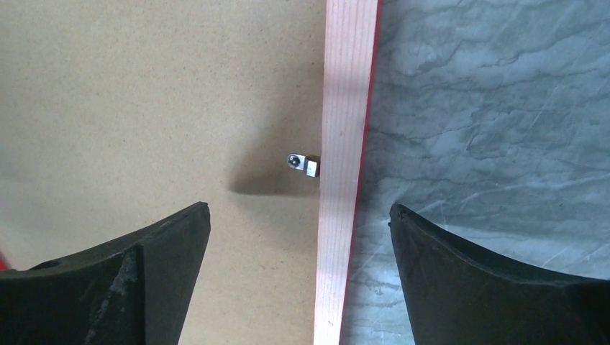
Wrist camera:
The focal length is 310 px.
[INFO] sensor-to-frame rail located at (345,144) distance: 13 cm.
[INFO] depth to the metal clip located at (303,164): 15 cm.
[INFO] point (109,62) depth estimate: 15 cm.
